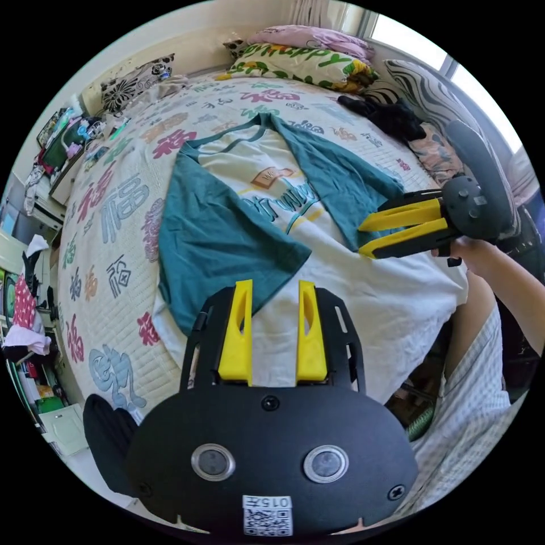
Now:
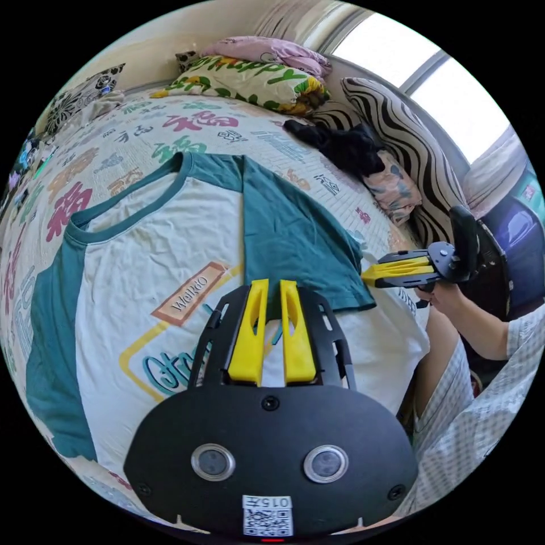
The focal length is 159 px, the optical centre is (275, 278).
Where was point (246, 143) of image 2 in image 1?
[307, 111]
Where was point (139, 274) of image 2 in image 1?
[242, 166]
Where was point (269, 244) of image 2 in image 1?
[324, 160]
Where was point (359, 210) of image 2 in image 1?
[400, 162]
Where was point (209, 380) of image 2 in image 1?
on the gripper
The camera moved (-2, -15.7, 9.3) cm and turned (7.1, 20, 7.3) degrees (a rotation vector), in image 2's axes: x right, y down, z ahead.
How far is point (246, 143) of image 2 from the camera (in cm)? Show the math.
Same point in image 1: (307, 111)
Lens distortion: too large to triangulate
Estimated depth: about 27.8 cm
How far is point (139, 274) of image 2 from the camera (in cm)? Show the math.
Same point in image 1: (242, 166)
Lens distortion: too large to triangulate
Estimated depth: about 13.6 cm
